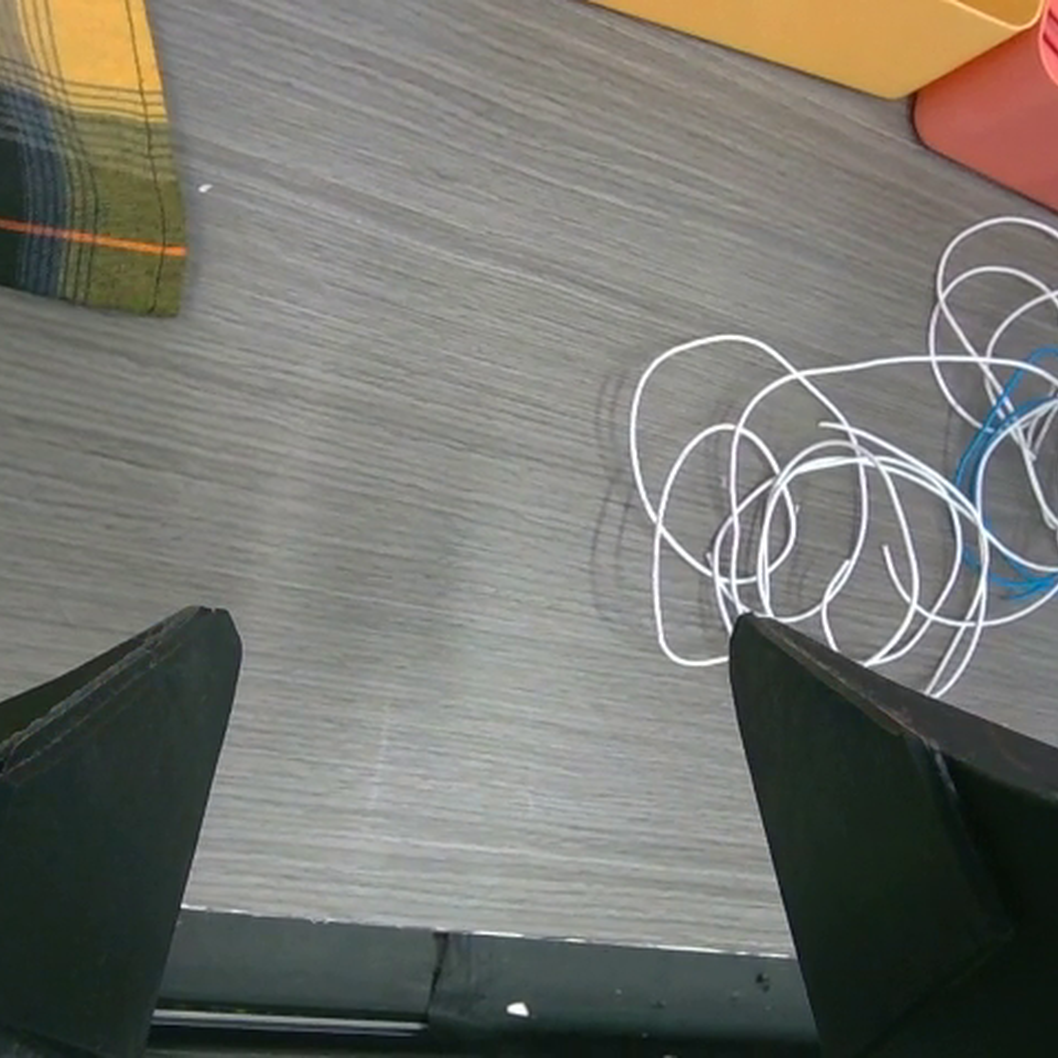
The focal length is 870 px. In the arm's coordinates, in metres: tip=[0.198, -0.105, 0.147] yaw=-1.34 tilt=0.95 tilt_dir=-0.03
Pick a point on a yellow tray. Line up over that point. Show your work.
Yellow tray: pixel (873, 45)
Spot straight below the gripper: (341, 600)
Gap right in the image ~ 0.182 m
Gap up in the image ~ 0.198 m
Image right, in the arm's axes = (cos(yaw), sin(yaw)) = (cos(-1.34), sin(-1.34)) = (0.229, -0.973)
Image up, in the arm's axes = (-sin(yaw), cos(yaw)) = (0.973, 0.229)
Move = gap right * image right + gap up * image up = 0.182 * (0.229, -0.973) + 0.198 * (0.973, 0.229) = (0.234, -0.132) m
Target = tip + move = (0.198, -0.105) + (0.234, -0.132) = (0.432, -0.237) m
Length of the move = sqrt(0.234**2 + (-0.132)**2) = 0.269 m
Lined up before the move (within 0.02 m)? 0.269 >= 0.02, so no
